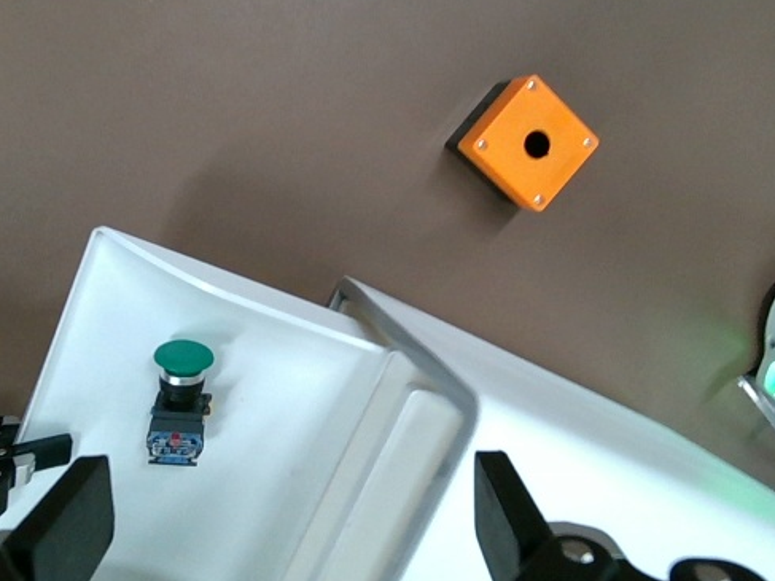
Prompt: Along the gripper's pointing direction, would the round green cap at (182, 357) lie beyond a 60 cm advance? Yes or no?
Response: no

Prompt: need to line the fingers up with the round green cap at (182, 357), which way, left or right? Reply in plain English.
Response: With respect to the fingers, the round green cap at (182, 357) is located on the left.

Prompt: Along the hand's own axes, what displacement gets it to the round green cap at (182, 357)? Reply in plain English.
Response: Measured from the fingertips in the gripper's own frame, the round green cap at (182, 357) lies 8.4 cm left, 4.2 cm down and 22.9 cm forward.

